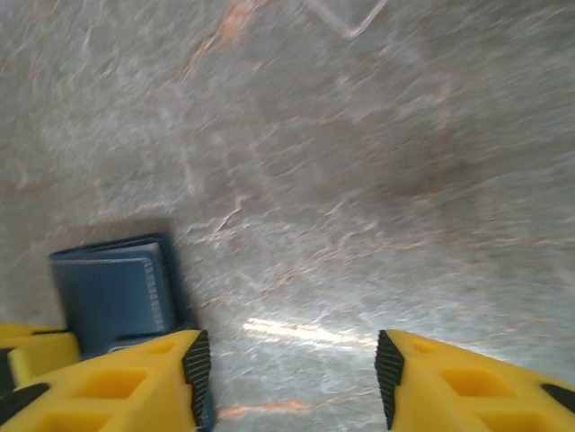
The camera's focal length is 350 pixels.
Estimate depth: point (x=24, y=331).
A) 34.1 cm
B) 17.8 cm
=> B) 17.8 cm
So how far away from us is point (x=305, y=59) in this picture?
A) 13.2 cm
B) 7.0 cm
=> A) 13.2 cm
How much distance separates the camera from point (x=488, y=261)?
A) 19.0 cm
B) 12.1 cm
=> B) 12.1 cm
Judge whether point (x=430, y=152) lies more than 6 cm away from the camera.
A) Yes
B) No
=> A) Yes
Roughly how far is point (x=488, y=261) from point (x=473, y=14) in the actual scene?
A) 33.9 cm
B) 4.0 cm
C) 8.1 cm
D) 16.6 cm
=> C) 8.1 cm
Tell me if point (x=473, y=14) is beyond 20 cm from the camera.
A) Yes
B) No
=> B) No
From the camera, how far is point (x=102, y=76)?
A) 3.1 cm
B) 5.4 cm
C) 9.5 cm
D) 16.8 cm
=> D) 16.8 cm
